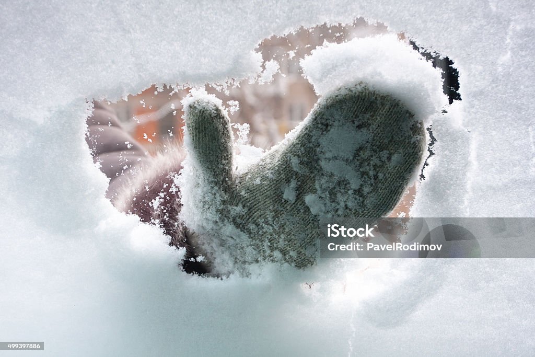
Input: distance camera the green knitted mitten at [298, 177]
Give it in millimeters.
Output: 329
